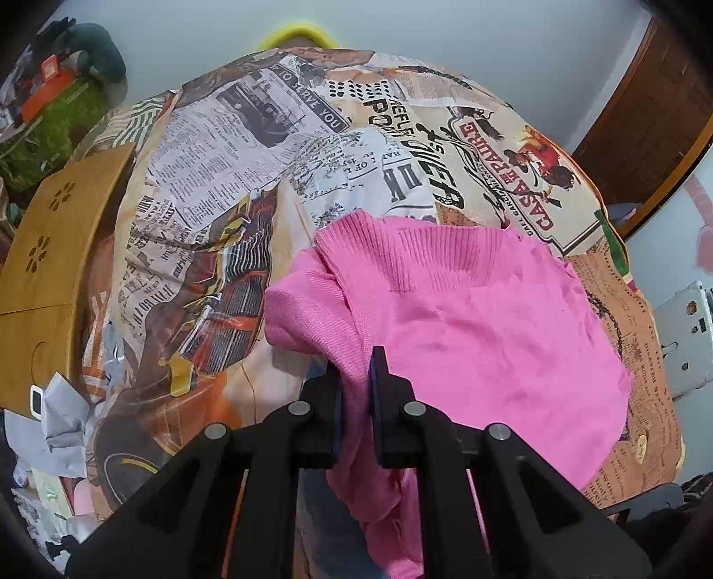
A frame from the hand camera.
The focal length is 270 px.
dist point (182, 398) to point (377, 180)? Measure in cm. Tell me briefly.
About 26.9 cm apart.

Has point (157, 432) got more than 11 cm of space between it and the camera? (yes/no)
Yes

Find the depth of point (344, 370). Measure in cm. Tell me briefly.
10.1 cm or so.

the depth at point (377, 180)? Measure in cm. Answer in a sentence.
I'd estimate 25.2 cm.

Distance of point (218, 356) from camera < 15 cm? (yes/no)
No

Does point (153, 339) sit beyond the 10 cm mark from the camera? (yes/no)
Yes

